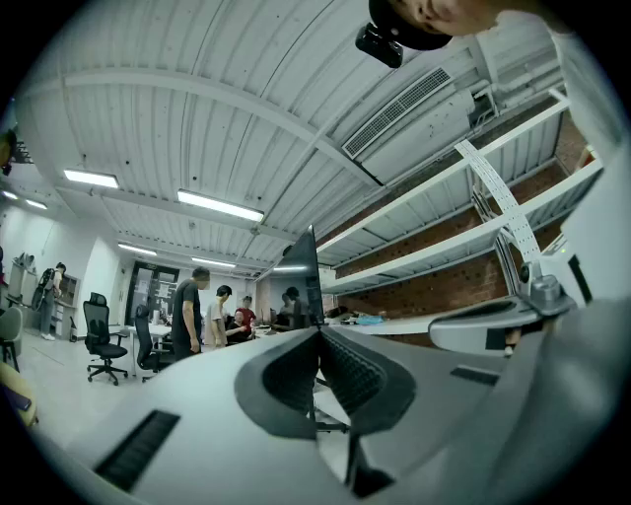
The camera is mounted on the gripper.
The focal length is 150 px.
i need the depth for the surface at (388, 257)
1) 10 ft 2) 5 ft 3) 36 ft 4) 19 ft
2
How far is the surface at (247, 173) from me, looking through this camera?
1) 3 ft 2) 6 ft
2
The surface at (304, 224) and the surface at (344, 296): which one is nearer to the camera?
1) the surface at (344, 296) 2) the surface at (304, 224)
1
Between the surface at (236, 220) and the surface at (406, 245), which is at greater depth?
1) the surface at (406, 245) 2) the surface at (236, 220)
2
If you stretched a string from the surface at (247, 173) straight to the surface at (344, 296), how long would it be?
1) 10 ft 2) 7 ft 3) 5 ft
2
Depth reading at the surface at (288, 205)?
1) 8 ft 2) 27 ft 3) 15 ft
1
